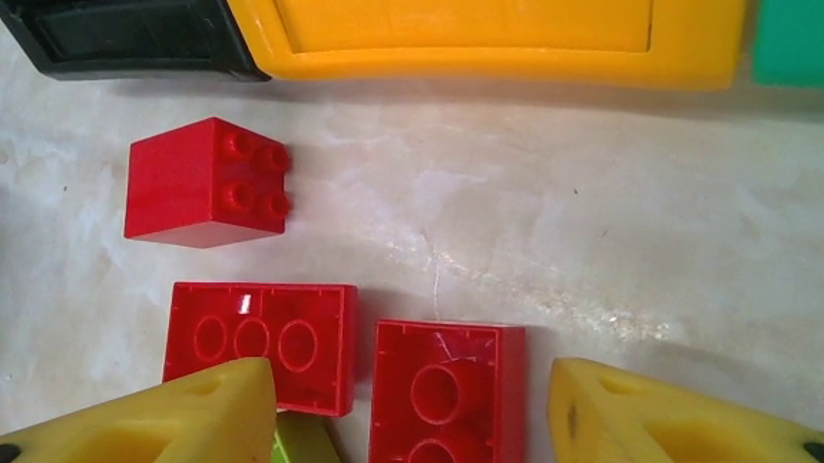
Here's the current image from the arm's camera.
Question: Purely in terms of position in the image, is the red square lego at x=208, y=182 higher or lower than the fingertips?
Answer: Higher.

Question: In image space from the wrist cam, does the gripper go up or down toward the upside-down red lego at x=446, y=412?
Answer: Down.

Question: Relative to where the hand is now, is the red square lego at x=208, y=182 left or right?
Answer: Left.

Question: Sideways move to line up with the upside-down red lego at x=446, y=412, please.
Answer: 0.8 cm right.

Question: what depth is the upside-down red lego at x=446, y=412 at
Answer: 12.5 cm.

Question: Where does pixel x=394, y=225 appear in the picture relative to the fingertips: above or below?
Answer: Above.

